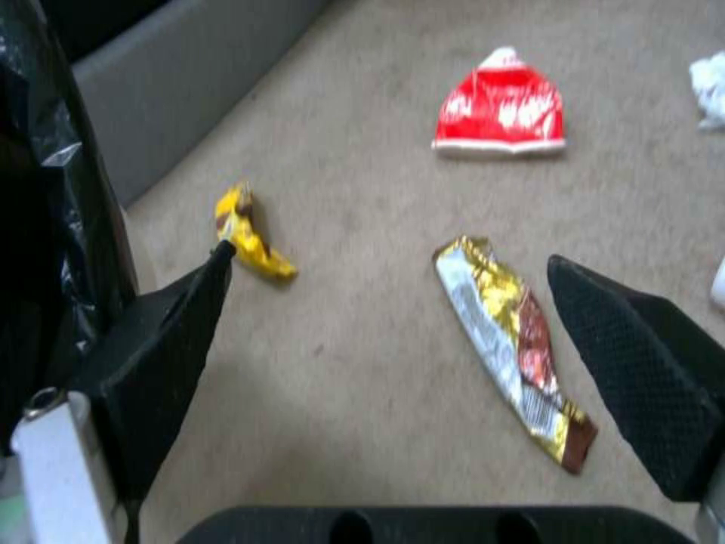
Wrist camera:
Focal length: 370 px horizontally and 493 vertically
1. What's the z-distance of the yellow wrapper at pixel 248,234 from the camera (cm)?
43.0
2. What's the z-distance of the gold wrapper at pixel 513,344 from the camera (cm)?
28.0
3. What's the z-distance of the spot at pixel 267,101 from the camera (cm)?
69.1
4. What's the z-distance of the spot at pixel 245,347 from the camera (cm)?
37.1
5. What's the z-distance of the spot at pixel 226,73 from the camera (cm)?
74.0
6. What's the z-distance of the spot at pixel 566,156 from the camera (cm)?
39.6
